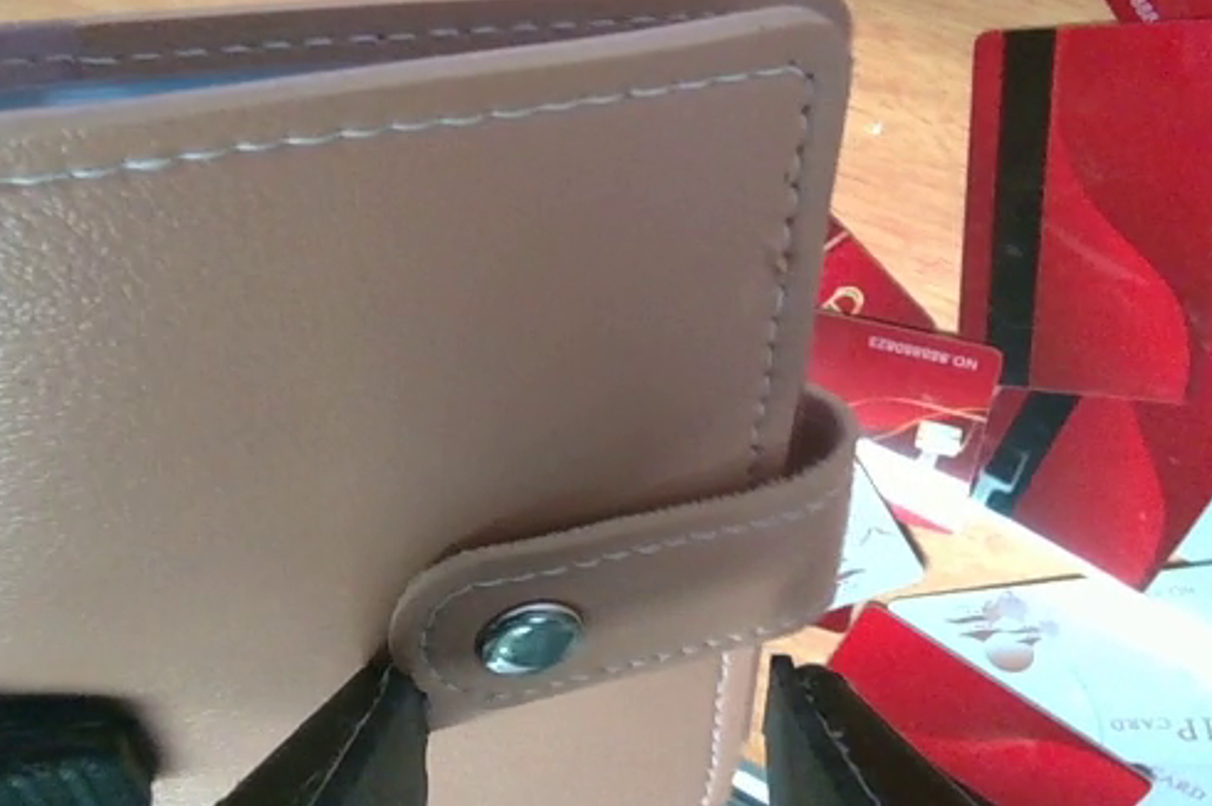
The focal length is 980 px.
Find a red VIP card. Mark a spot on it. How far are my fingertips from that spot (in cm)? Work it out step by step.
Where the fingertips would meet: pixel (595, 713), depth ~ 9.5 cm
Red VIP card: pixel (1099, 122), depth ~ 21.8 cm
Ahead = object depth - fingertip depth = 21.8 - 9.5 = 12.3 cm
Right of the fingertips ~ 11.4 cm
Down from the fingertips ~ -8.9 cm
Total distance = sqrt(ahead**2 + right**2 + down**2) = sqrt(12.3**2 + 11.4**2 + (-8.9)**2) = 19.0 cm
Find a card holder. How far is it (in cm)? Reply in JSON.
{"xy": [263, 349], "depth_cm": 6.9}
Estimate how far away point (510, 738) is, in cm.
10.1
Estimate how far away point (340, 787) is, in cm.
7.0
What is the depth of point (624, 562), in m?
0.086
